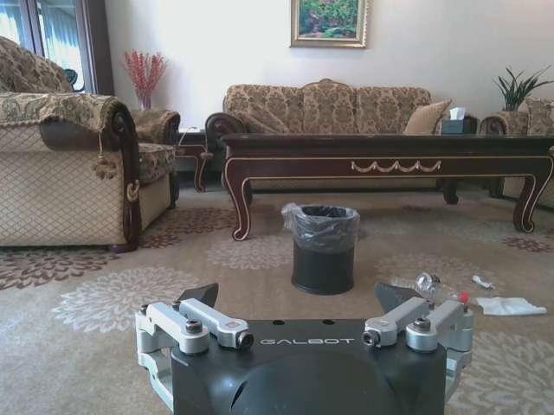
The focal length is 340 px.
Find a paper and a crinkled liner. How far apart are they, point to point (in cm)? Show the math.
Paper: pixel (497, 306), depth ≈ 104.3 cm
Crinkled liner: pixel (325, 229), depth ≈ 108.3 cm
Offset across the image ≈ 57.4 cm
Depth offset = 108.3 - 104.3 = 4.0 cm
Total distance = √(offset across the image² + depth offset²) = √(57.4² + 4.0²) = 57.5 cm
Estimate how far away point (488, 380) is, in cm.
74.9
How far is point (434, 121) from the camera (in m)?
2.970
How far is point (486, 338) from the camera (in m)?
0.900
